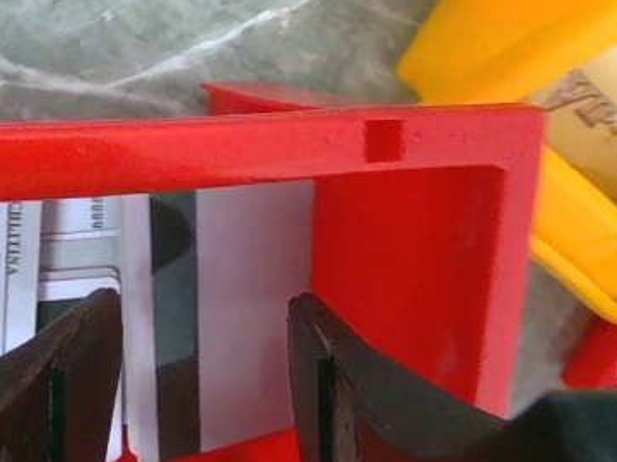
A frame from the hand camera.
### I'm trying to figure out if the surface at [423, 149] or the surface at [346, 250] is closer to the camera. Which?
The surface at [423, 149]

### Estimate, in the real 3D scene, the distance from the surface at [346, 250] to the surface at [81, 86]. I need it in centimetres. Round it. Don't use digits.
Eight centimetres

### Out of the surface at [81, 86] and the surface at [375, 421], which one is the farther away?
The surface at [81, 86]

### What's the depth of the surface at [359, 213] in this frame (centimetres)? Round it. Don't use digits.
Seventeen centimetres

